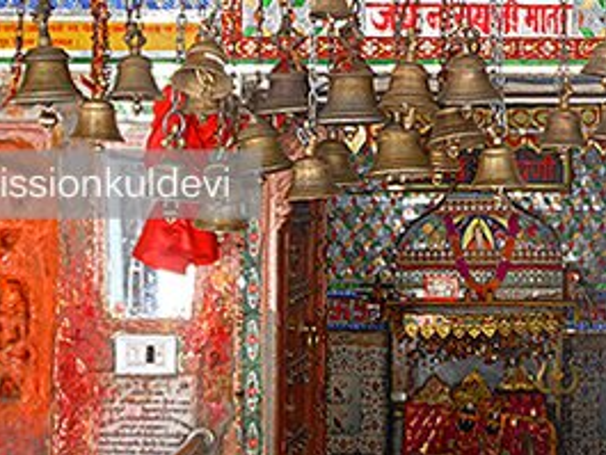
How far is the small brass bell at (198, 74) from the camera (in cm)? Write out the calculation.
Endpoints: (206, 34), (207, 104)
Real size ≈ 23.3 cm
Size in the image = √((207 - 206)² + (104 - 34)²) = 70 px
Focal length ≈ 1330 px
Distance = focal length · real size / size in the image = 1330 · 23.3 / 70 = 442.7 cm
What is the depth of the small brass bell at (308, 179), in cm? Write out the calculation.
Endpoints: (288, 190), (337, 190)
Real size ≈ 17.7 cm
Size in the image = 337 - 288 = 49 px
Distance = focal length · real size / size in the image = 1330 · 17.7 / 49 = 480.4 cm
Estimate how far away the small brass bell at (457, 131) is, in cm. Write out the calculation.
Endpoints: (430, 132), (484, 132)
Real size ≈ 20.2 cm
Size in the image = 484 - 430 = 54 px
Distance = focal length · real size / size in the image = 1330 · 20.2 / 54 = 497.5 cm
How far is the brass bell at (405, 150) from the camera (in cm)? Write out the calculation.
Endpoints: (374, 155), (429, 155)
Real size ≈ 19.8 cm
Size in the image = 429 - 374 = 55 px
Distance = focal length · real size / size in the image = 1330 · 19.8 / 55 = 478.8 cm
